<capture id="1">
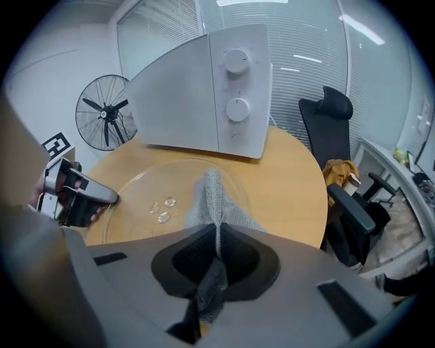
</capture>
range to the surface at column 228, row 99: 6.1 in.
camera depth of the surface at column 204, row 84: 6.0 in.
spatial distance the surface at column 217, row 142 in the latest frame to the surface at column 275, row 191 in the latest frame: 6.0 in.
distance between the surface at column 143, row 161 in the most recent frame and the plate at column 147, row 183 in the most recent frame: 5.4 in.
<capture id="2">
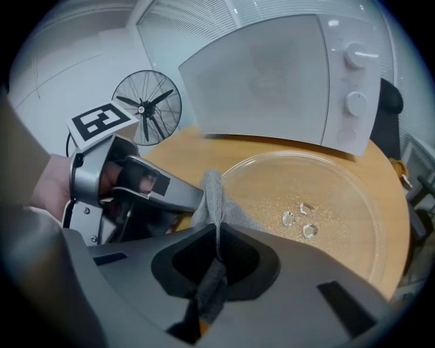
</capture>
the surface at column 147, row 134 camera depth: 37.5 in.
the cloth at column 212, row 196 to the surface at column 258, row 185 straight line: 3.1 in.
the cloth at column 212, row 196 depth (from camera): 4.7 in.
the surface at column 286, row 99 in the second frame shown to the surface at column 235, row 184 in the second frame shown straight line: 7.3 in.
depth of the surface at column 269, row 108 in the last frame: 7.0 in.
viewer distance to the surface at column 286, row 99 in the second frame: 5.7 in.
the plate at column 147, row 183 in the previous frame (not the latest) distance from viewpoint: 7.9 in.
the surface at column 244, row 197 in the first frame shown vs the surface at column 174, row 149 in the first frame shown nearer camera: The surface at column 244, row 197 in the first frame shown.
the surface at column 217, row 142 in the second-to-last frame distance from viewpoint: 8.7 in.
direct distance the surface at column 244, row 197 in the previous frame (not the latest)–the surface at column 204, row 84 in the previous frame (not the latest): 8.5 in.
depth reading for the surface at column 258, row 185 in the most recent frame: 6.1 in.
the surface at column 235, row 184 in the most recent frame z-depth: 6.6 in.
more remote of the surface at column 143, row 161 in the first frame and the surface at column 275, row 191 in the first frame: The surface at column 143, row 161 in the first frame.
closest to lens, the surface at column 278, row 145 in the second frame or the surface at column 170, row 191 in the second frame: The surface at column 170, row 191 in the second frame.
